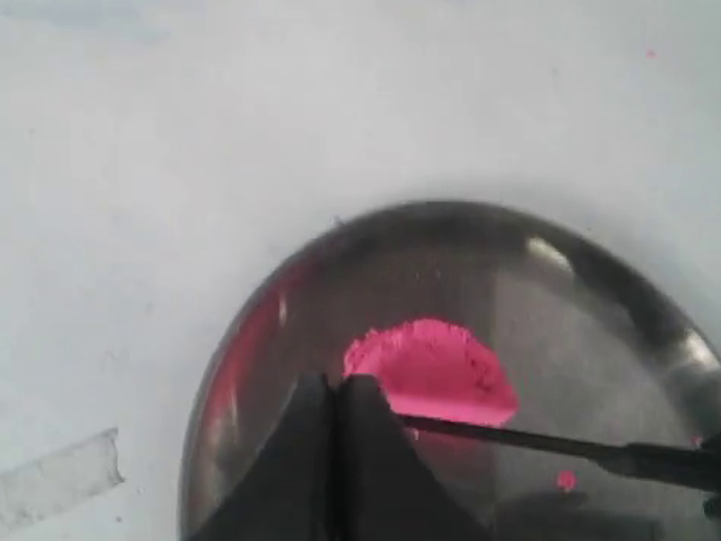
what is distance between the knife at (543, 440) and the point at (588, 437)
roughly 23 mm

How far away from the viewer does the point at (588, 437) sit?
roughly 345 mm

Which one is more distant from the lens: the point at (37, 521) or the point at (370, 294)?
the point at (370, 294)

